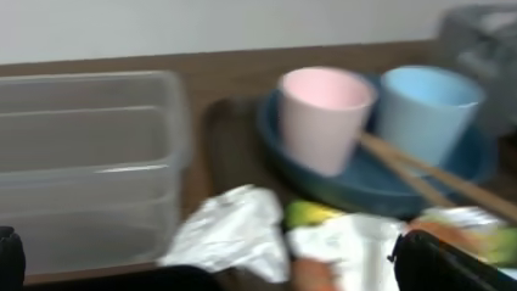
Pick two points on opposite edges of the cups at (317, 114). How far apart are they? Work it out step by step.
Actual size ≈ 7.0 cm
Opposite edges: (282, 99), (359, 133)
Size in pixels = √((359 − 282)² + (133 − 99)²) = 84 px
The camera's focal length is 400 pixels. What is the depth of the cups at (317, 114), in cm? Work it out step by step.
Depth = focal length × actual size / size in pixels = 400 × 7.0 / 84 = 33.3 cm
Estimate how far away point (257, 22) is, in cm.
61.1
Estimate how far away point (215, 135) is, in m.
0.43
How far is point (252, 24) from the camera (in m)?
0.61
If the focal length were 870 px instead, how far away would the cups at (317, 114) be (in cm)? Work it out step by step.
Depth = focal length × actual size / size in pixels = 870 × 7.0 / 84 = 72.5 cm
